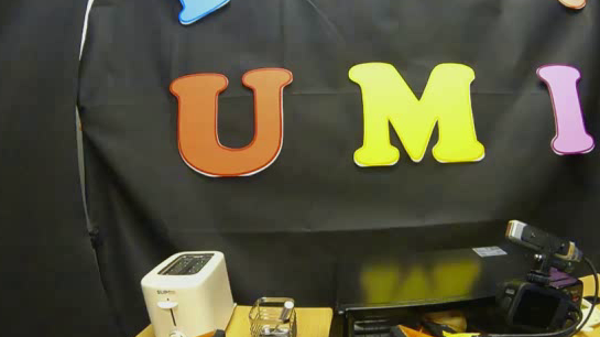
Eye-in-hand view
The spot at pixel (117, 130) lies at roughly 0.82m from the camera.
The spot at pixel (519, 192) lies at roughly 0.76m from the camera.
The spot at pixel (453, 56) lies at roughly 0.77m from the camera.
